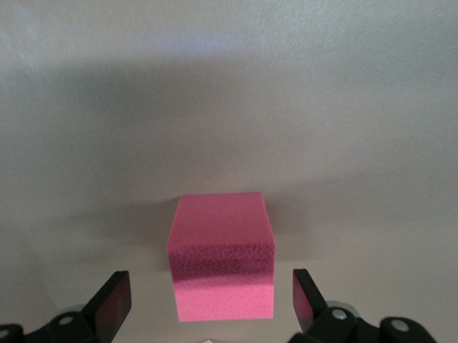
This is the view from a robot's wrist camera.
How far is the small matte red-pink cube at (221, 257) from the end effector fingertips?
About 2.0 cm.
